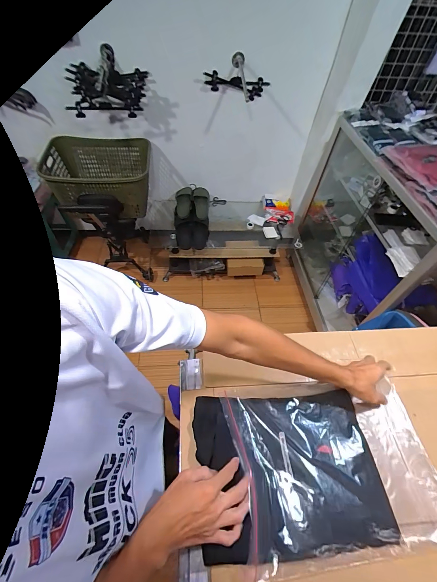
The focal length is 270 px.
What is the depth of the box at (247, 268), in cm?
193.2
